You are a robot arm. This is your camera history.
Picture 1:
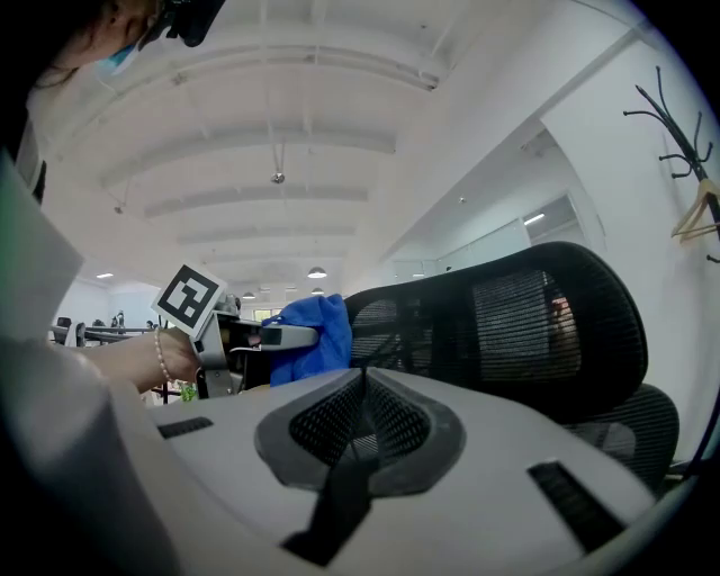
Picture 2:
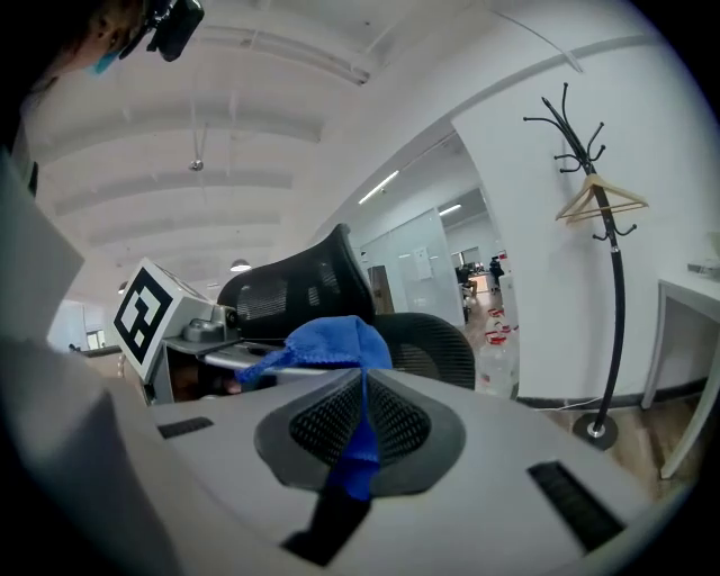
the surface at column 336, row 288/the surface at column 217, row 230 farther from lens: The surface at column 217, row 230.
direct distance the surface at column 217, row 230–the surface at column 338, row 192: 381 centimeters.
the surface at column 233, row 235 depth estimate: 404 centimeters.
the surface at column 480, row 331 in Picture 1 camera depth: 15 centimeters.
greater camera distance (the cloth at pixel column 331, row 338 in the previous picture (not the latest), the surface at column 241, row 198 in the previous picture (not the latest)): The surface at column 241, row 198 in the previous picture (not the latest).
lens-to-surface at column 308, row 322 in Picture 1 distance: 22 centimeters.
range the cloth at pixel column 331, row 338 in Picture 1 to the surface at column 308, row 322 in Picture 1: 4 centimeters.
